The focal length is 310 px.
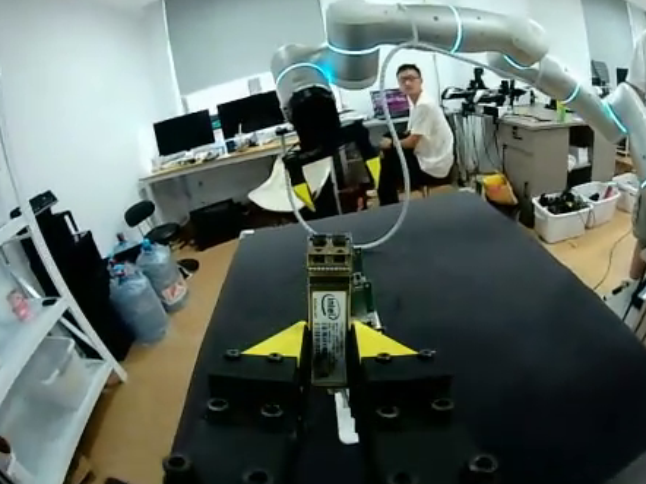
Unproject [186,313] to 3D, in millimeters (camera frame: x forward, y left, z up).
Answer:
(1824, 881, -481)

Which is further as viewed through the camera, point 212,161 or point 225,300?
point 212,161

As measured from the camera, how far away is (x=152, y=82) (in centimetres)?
269.6

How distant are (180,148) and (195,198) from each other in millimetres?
633

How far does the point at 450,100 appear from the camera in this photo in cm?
243.1

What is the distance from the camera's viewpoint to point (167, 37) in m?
2.516

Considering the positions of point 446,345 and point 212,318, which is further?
point 212,318

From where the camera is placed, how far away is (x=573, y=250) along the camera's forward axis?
150.6 cm

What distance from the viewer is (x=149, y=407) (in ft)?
3.785

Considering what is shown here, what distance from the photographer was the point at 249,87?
2.837 m

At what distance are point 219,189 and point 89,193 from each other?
5.132 ft

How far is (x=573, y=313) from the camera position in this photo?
36.1 centimetres

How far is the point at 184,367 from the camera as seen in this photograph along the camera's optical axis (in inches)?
54.95

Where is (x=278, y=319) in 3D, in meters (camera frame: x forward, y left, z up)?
(0.531, 0.079, -0.138)

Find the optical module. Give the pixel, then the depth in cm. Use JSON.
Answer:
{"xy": [329, 287], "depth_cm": 11.0}

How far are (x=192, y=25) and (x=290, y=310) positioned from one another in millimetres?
3366

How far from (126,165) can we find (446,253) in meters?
2.698

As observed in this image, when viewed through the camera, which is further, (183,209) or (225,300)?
(183,209)
